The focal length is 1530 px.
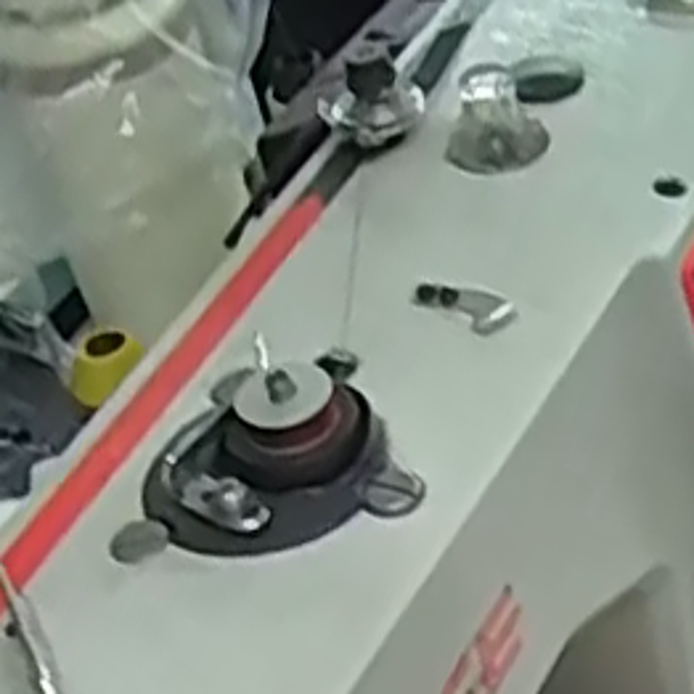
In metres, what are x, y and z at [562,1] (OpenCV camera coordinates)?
(0.065, -0.104, 0.469)

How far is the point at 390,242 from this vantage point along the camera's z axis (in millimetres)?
385

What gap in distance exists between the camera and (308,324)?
0.364 m

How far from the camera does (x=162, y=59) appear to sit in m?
0.605

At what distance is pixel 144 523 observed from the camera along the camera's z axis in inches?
12.87

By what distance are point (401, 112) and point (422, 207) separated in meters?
0.038

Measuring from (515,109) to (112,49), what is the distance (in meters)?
0.213

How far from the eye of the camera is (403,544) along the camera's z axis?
31.0cm

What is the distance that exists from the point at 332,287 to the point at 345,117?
0.074 metres

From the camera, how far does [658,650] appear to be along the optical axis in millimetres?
457

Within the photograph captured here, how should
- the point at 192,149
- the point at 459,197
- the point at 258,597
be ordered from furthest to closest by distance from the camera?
the point at 192,149 > the point at 459,197 > the point at 258,597

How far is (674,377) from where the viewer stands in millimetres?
398

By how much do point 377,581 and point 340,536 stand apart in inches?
0.59

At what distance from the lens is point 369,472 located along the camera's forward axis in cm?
32.3

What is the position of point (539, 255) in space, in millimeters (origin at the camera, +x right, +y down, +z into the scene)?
(47, -23, 380)

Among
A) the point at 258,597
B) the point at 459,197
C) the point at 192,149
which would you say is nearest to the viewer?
the point at 258,597

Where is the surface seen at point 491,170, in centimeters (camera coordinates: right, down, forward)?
(3.8, -4.6, 40.7)

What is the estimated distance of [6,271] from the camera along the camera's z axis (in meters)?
0.652

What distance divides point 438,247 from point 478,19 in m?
0.115

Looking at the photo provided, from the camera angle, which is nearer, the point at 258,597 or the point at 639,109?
the point at 258,597

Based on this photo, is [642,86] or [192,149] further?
[192,149]

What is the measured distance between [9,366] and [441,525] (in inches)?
14.53
